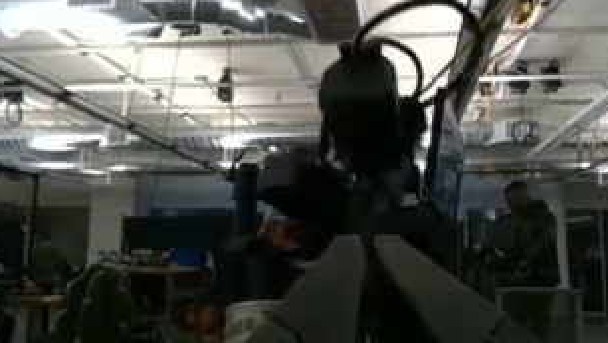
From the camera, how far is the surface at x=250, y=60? 521.3 centimeters, roughly.
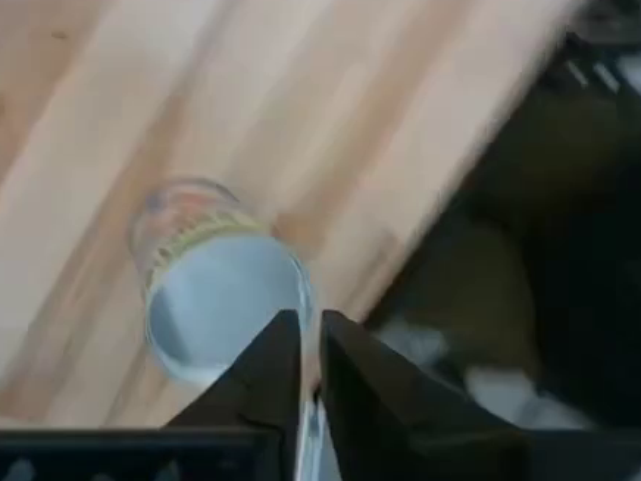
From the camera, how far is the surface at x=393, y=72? 28.5 centimeters, roughly.
